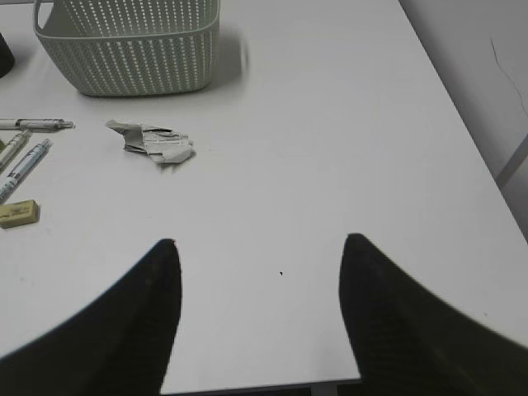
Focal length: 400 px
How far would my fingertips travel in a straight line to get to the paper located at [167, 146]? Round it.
0.34 meters
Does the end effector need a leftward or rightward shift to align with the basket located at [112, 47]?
left
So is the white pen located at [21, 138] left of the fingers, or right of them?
left
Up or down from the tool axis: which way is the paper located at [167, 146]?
down
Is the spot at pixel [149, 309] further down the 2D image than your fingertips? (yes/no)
yes
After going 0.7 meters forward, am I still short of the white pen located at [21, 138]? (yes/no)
no
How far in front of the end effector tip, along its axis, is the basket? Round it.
0.36 meters
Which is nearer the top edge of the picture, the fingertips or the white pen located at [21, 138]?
the white pen located at [21, 138]
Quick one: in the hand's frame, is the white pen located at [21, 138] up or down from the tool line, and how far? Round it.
0.07 meters down
